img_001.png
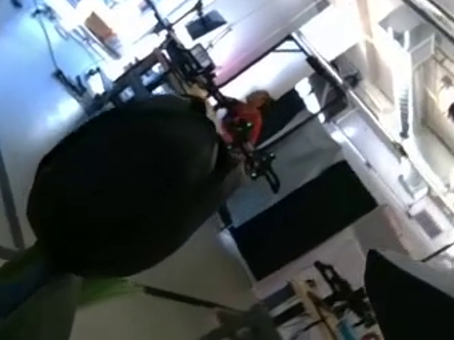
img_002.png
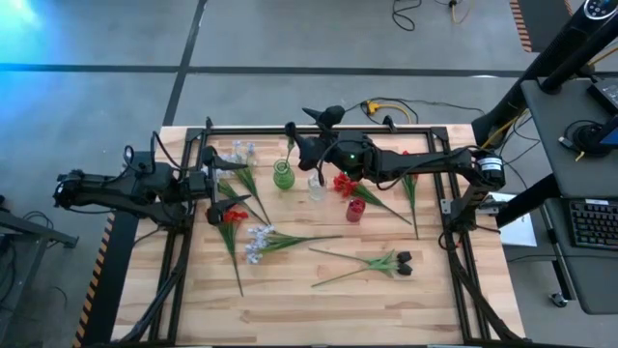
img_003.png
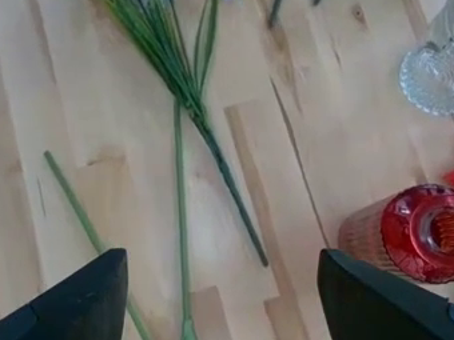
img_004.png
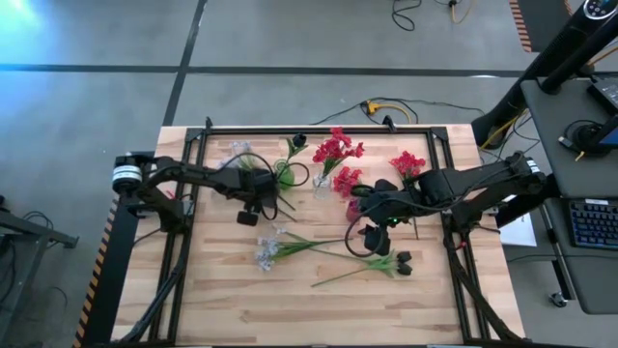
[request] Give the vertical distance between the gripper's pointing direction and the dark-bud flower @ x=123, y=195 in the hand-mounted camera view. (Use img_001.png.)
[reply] Should be 0.025 m up.
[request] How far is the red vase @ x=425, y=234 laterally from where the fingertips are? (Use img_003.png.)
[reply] Roughly 0.097 m to the right.
